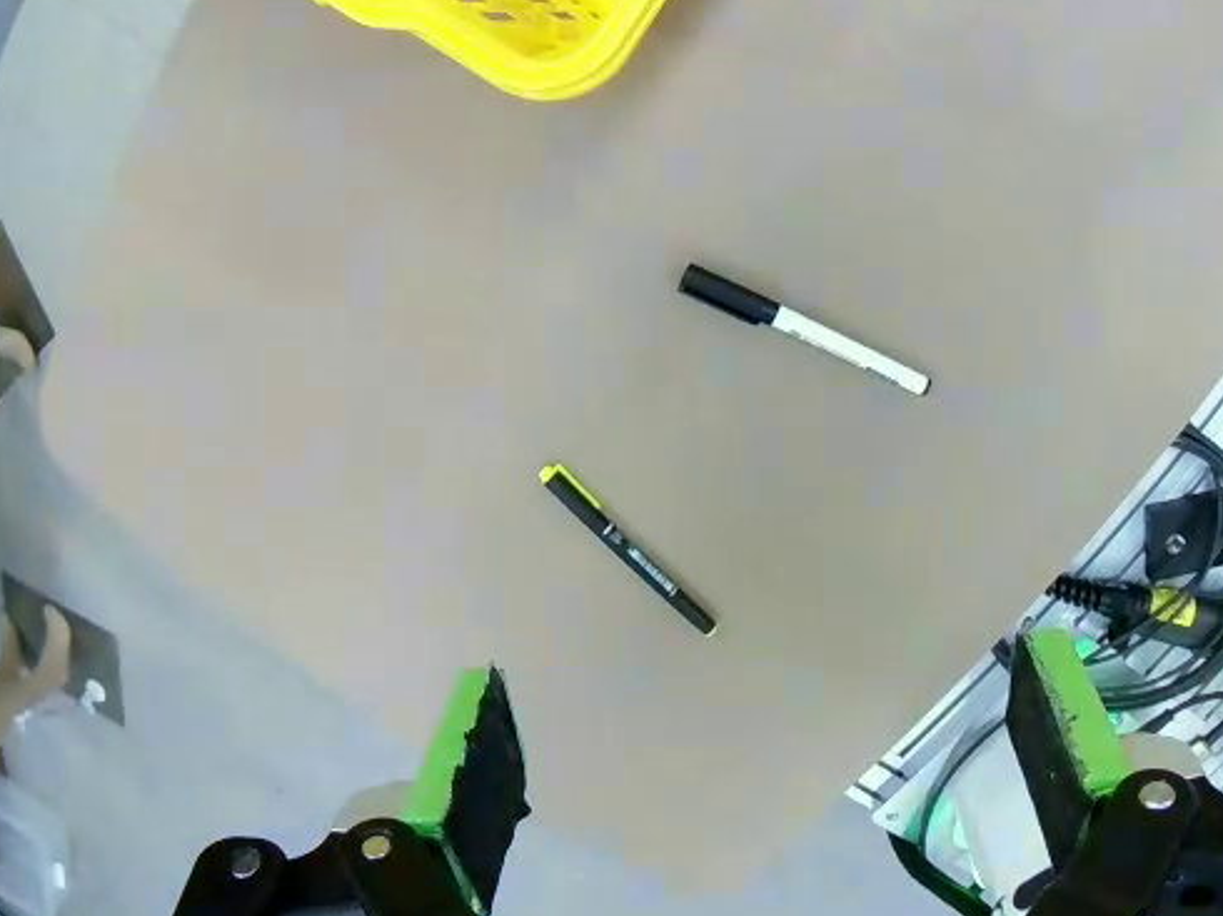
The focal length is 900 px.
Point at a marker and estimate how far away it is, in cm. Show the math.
Pixel: (700, 285)
Endpoints: (685, 277), (926, 386)
Span in pixels = √((926 − 685)² + (386 − 277)²) = 265 px
Physical span ≈ 13.5 cm
Depth = focal length × physical span ÷ span in pixels = 900 × 13.5 ÷ 265 = 45.8 cm
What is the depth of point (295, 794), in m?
1.726
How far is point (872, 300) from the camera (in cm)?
45.0
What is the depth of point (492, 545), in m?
0.510
